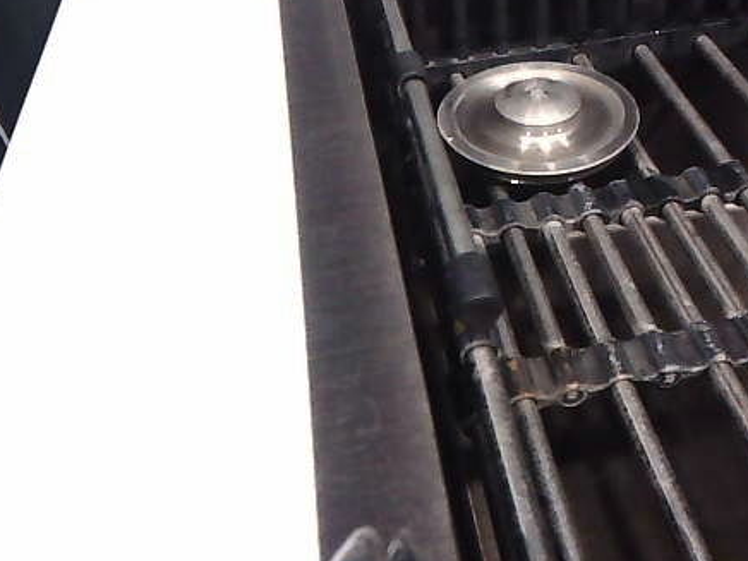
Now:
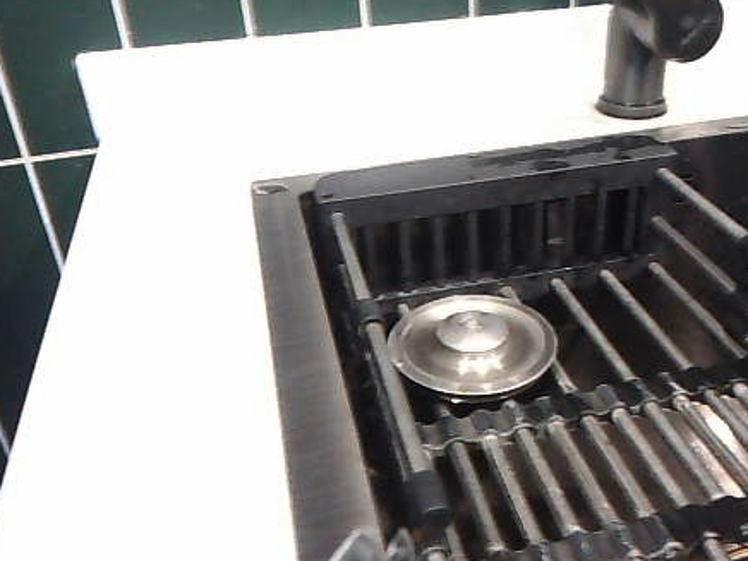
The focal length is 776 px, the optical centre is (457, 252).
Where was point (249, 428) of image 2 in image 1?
[259, 195]
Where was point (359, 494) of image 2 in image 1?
[388, 276]
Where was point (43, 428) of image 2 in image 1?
[21, 188]
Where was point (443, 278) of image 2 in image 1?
[505, 43]
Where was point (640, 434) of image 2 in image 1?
[735, 225]
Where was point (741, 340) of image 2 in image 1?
out of view
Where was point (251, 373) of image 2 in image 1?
[264, 133]
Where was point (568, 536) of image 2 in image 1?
[641, 335]
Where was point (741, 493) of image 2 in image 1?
out of view
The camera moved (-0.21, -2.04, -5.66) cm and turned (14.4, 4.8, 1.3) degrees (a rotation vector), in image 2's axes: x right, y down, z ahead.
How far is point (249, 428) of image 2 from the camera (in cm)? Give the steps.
Same point in image 1: (259, 195)
Lens distortion: small
Without the rotation = (259, 195) rotated by (-14.4, -4.8, -1.3) degrees = (185, 398)
Disparity in x = 185 − 249 = -64 px
Pixels from centre = 185 − 457 = -272 px
Depth = (focal length × move right − pixels from centre × move ahead) / disparity = (776 × (-0.21) − (-272) × (-5.66)) / (-64) = (-162.96 − 1539.52) / (-64) = -1702.48 / (-64) = 26.6 cm
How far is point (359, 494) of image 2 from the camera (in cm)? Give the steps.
Same point in image 1: (388, 276)
Lens distortion: small
Without the rotation = (388, 276) rotated by (-14.4, -4.8, -1.3) degrees = (320, 481)
Disparity in x = 320 − 359 = -39 px
Pixels from centre = 320 − 457 = -137 px
Depth = (focal length × move right − pixels from centre × move ahead) / disparity = (776 × (-0.21) − (-137) × (-5.66)) / (-39) = (-162.96 − 775.42) / (-39) = -938.38 / (-39) = 24.1 cm
